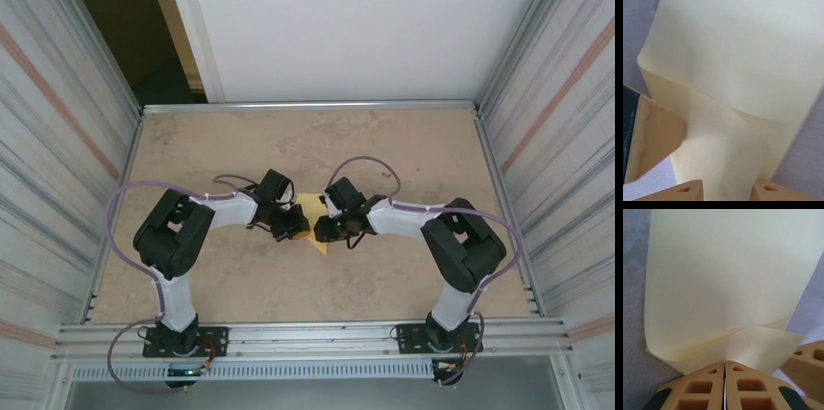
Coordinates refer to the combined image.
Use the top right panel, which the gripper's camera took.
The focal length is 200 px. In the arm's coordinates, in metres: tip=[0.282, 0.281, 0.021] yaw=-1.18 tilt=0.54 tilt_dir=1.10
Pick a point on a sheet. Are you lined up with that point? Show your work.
Sheet: pixel (757, 59)
Where the gripper would land: (733, 181)
Offset right in the picture: about 0.012 m
Offset up in the picture: about 0.061 m
Picture right, in the arm's axes = (cos(yaw), sin(yaw)) = (cos(-1.18), sin(-1.18)) = (0.381, -0.925)
Picture up, in the arm's axes = (-sin(yaw), cos(yaw)) = (0.925, 0.381)
Move = offset right * picture right + offset up * picture up = 0.012 * (0.381, -0.925) + 0.061 * (0.925, 0.381) = (0.061, 0.012) m
Goal = tip + move = (0.282, 0.281) + (0.061, 0.012) = (0.343, 0.293) m
Distance to move = sqrt(0.061^2 + 0.012^2) = 0.062 m
Lined up (within 0.02 m)? 0.062 >= 0.02, so no
